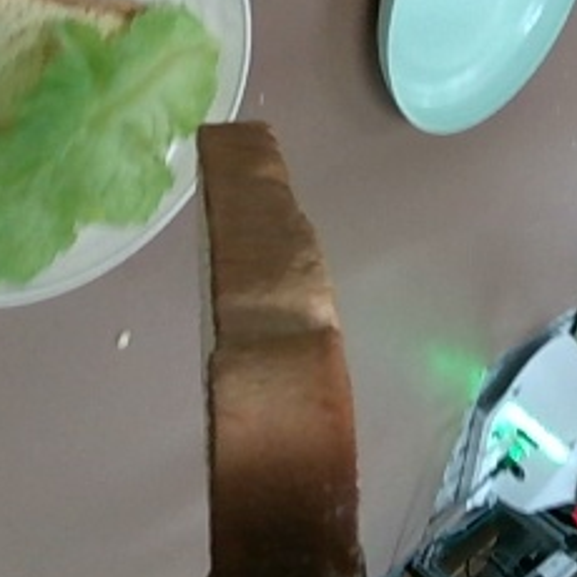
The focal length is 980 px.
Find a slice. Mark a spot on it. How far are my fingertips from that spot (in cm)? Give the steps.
Where the fingertips would meet: pixel (293, 564), depth ≈ 16.4 cm
Slice: pixel (277, 397), depth ≈ 11.5 cm
Ahead = object depth - fingertip depth = 11.5 - 16.4 = -4.9 cm
Right of the fingertips ≈ 0.1 cm
Down from the fingertips ≈ -3.8 cm
Straight-line distance = sqrt(ahead^2 + right^2 + down^2) = sqrt((-4.9)^2 + 0.1^2 + (-3.8)^2) = 6.2 cm
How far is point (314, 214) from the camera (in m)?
0.632
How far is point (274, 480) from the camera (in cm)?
11.4
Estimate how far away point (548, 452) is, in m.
1.007
